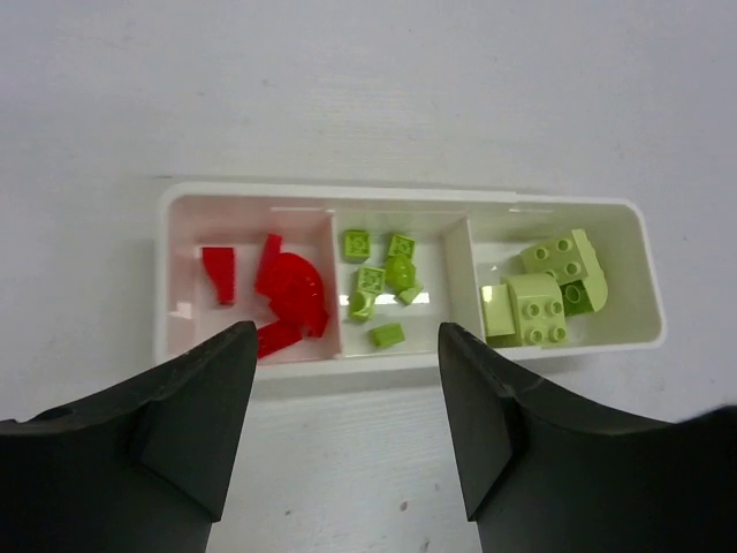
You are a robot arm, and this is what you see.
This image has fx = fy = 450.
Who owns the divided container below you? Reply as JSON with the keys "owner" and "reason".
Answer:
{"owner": null, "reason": "I can't tell who owns the container from a photo."}
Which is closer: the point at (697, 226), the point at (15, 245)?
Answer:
point at (15, 245)
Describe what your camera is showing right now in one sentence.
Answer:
Two dark gripper fingers reach over a white divided tray on a pale surface, with red pieces in the left section, small green pieces in the middle and larger light green bricks on the right.
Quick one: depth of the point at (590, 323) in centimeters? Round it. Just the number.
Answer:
33
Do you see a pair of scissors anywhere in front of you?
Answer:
No, no scissors in view.
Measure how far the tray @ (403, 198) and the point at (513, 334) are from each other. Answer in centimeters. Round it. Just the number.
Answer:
11
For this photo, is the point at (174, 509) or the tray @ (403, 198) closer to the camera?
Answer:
point at (174, 509)
